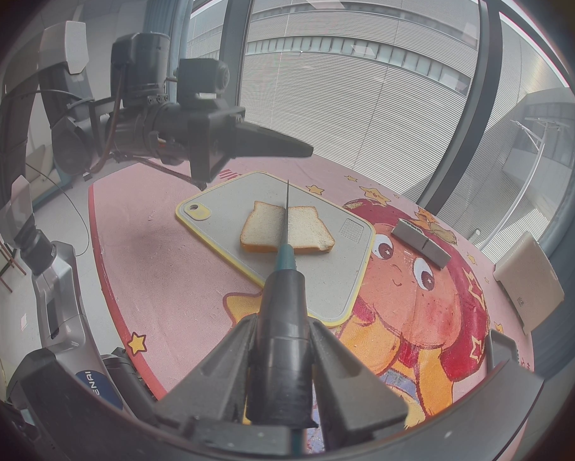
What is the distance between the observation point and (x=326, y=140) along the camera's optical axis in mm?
893

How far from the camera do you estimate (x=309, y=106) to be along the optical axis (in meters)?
0.83

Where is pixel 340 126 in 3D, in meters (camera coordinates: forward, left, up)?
(0.800, -0.294, 0.573)

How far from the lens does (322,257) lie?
19.1 centimetres

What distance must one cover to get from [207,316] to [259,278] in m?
0.06

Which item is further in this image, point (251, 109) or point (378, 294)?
point (251, 109)

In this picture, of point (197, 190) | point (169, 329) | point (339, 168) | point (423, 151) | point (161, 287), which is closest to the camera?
point (169, 329)

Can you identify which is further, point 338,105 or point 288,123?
point 288,123

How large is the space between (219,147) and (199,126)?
29 millimetres

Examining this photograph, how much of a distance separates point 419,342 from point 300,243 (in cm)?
17.9

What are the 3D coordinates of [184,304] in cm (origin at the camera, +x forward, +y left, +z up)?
(12.4, 9.1, -6.6)

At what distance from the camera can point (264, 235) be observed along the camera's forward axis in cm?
18.1

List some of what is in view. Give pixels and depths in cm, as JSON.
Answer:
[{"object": "grey cutting board", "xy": [229, 209], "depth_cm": 22.4}]

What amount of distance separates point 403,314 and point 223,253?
217mm

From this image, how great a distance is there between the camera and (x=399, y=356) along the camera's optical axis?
0.12 metres

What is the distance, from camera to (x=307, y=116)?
877 millimetres

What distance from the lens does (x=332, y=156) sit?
92.6 cm

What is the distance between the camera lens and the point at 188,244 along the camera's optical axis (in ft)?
0.56
